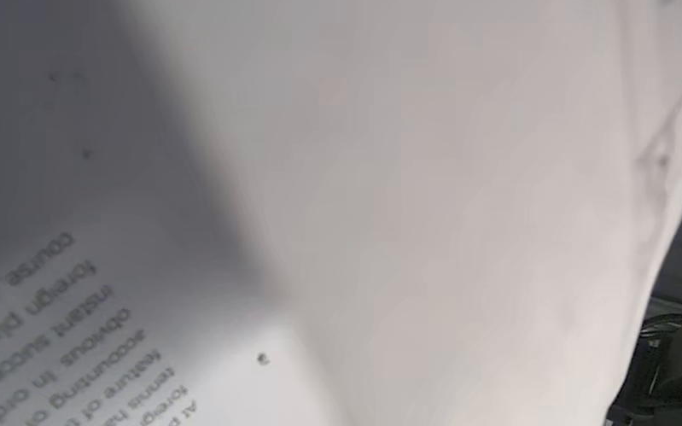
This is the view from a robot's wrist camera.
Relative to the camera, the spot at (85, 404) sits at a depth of 0.118 meters.
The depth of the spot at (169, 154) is 0.122 meters.
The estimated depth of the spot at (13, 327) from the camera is 0.106 meters.
